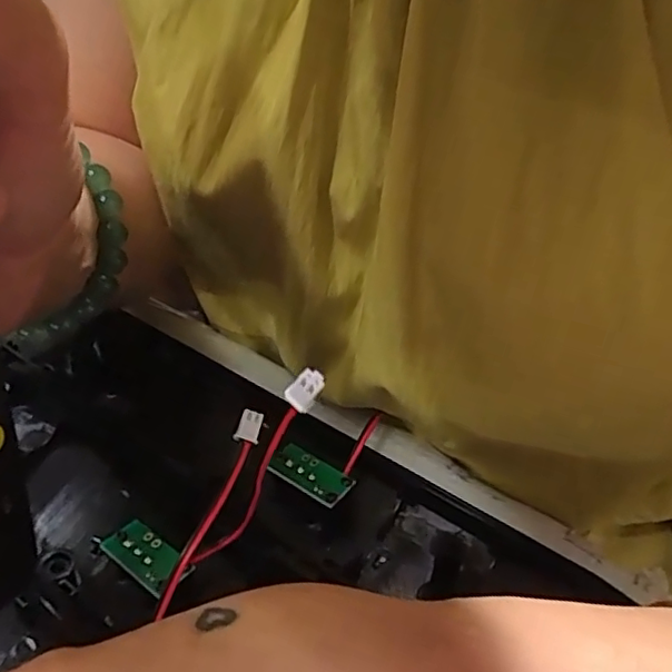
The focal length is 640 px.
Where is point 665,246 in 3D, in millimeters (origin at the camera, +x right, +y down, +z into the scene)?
(78, -21, 151)

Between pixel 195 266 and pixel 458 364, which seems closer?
pixel 458 364

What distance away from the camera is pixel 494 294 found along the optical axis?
0.17m

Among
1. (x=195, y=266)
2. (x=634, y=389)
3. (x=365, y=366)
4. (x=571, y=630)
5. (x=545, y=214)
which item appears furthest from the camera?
(x=195, y=266)

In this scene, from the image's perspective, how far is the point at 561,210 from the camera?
0.15 m

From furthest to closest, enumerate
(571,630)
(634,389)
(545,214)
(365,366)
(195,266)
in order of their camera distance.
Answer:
(195,266), (365,366), (634,389), (545,214), (571,630)

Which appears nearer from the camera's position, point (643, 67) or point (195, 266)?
point (643, 67)

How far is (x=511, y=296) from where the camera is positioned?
0.562 feet

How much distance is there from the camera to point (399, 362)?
208 mm

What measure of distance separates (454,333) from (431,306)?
11 millimetres

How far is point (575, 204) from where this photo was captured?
153mm

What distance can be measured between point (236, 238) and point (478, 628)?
148mm

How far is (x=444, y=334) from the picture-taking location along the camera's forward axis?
0.19m

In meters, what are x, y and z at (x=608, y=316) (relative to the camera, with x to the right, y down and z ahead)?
(0.070, -0.005, 0.164)

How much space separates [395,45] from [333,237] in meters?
0.07

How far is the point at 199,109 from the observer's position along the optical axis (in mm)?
196

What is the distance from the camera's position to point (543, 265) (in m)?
0.16

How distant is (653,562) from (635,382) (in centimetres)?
18.6

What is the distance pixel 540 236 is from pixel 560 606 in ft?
0.28

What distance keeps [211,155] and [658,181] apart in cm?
12.6

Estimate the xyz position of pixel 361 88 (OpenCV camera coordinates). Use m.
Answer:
(0.007, -0.067, 0.174)

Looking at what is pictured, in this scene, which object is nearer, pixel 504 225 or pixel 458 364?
pixel 504 225

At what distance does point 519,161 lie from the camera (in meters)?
0.15
